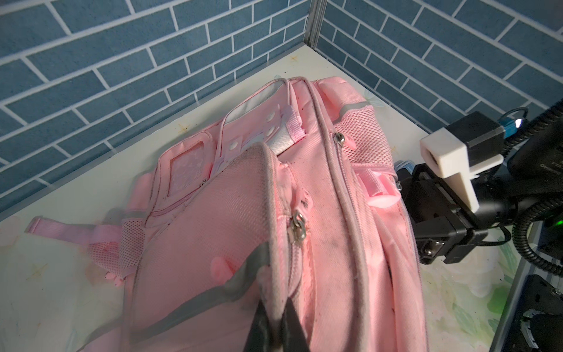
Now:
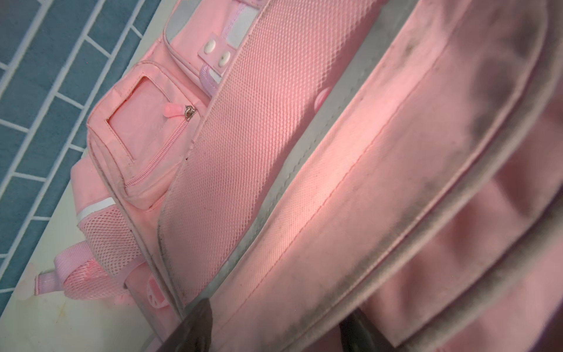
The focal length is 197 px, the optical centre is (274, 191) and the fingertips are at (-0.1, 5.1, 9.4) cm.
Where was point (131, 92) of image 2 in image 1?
[190, 148]
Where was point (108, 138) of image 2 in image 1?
[164, 172]
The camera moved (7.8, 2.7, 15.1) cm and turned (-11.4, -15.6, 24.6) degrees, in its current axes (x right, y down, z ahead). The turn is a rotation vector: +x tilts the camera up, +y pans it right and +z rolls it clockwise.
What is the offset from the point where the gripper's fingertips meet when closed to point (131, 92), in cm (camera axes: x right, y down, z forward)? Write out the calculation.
Same point in image 1: (190, 148)
Lens distortion: small
Without the rotation = (190, 148) rotated by (11.4, 15.6, -24.6) degrees = (227, 139)
Parallax in x = 227 - 131 = 96 px
Pixels from centre = 227 - 274 = -47 px
Depth = (focal length * move right - pixels from centre * move ahead) / parallax = (197 * 7.8 - (-47) * 15.1) / 96 = (1536.6 - (-709.7)) / 96 = 2246.3 / 96 = 23.4 cm
Right of the camera ≈ -16.9 cm
Down from the camera ≈ -11.1 cm
Offset = (right, down, depth) - fingertips = (-16.9, -11.1, 23.4) - (-0.1, 5.1, 9.4) = (-16.8, -16.2, 14.0) cm
Would closing now pinch that exact spot? no
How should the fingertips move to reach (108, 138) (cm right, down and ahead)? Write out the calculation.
Same point in image 1: (164, 172)
Lens distortion: small
Without the rotation = (164, 172) rotated by (11.4, 15.6, -24.6) degrees = (218, 170)
Parallax in x = 218 - 108 = 110 px
Pixels from centre = 218 - 274 = -56 px
Depth = (focal length * move right - pixels from centre * move ahead) / parallax = (197 * 7.8 - (-56) * 15.1) / 110 = (1536.6 - (-845.6)) / 110 = 2382.2 / 110 = 21.7 cm
Right of the camera ≈ -18.2 cm
Down from the camera ≈ -5.6 cm
Offset = (right, down, depth) - fingertips = (-18.2, -5.6, 21.7) - (-0.1, 5.1, 9.4) = (-18.1, -10.7, 12.3) cm
Would closing now pinch that exact spot? no
